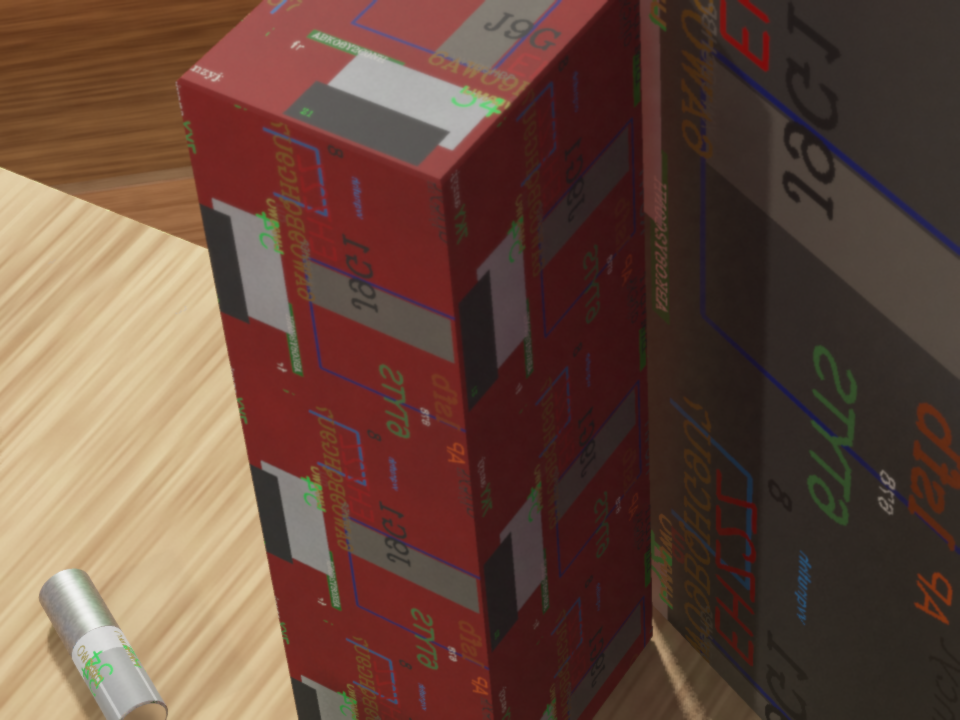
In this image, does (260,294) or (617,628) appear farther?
(617,628)

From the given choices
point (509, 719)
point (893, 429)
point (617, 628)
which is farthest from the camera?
point (617, 628)

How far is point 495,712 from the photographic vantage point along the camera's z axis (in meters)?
0.57

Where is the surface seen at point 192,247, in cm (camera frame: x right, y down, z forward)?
(-8.6, -3.4, 75.4)

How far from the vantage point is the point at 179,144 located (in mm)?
1769

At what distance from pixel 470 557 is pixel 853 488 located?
3.19 inches

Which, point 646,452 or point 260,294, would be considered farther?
point 646,452

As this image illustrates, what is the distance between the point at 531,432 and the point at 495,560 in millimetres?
30

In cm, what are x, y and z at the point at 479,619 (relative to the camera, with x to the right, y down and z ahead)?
(0.0, 5.6, 54.3)

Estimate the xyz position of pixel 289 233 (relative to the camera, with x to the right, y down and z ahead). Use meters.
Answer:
(-0.037, -0.024, 0.489)

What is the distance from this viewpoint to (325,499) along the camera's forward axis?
54.7 cm

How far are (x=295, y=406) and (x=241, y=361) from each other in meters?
0.01

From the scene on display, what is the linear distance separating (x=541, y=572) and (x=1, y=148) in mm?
1282

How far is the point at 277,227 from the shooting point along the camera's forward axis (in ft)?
1.61

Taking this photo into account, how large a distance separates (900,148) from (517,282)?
0.08 m

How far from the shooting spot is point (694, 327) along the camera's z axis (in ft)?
1.82

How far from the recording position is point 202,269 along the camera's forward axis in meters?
0.75

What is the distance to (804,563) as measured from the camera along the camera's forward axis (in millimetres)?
561

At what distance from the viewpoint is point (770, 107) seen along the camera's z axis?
0.48 meters

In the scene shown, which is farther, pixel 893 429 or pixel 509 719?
pixel 509 719

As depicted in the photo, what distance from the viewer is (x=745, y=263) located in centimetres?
52.1

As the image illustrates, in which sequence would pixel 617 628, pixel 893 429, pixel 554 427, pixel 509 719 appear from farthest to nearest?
pixel 617 628 → pixel 509 719 → pixel 554 427 → pixel 893 429

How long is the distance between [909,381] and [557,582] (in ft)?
0.38
